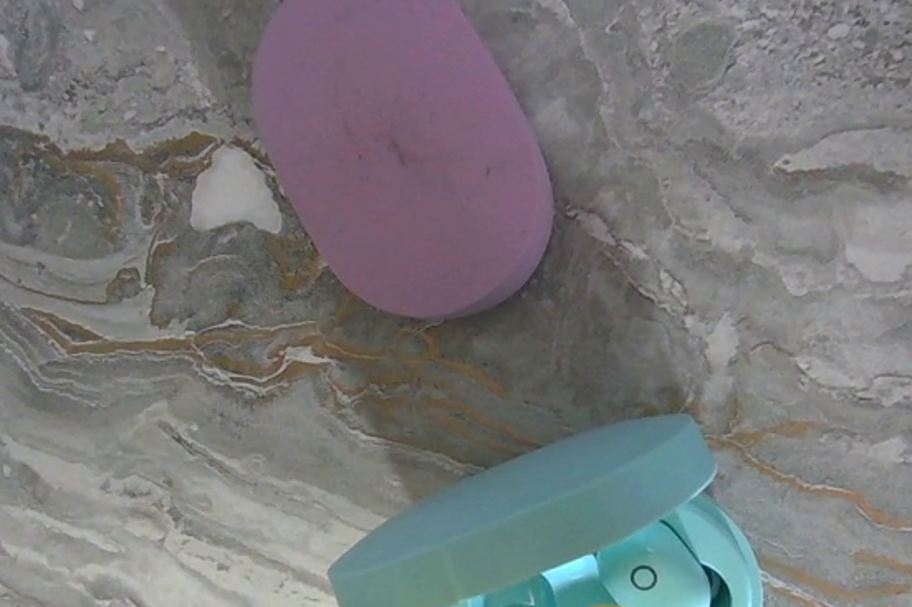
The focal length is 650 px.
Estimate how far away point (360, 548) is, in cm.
9.7
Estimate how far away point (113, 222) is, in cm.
14.2
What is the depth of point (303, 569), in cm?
14.3
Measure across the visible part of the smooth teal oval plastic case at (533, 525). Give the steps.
Actual size: about 5.9 cm
Edge pixels: (386, 521), (742, 532)
Size in the image = sqrt((742 - 386)^2 + (532 - 521)^2) = 356 px
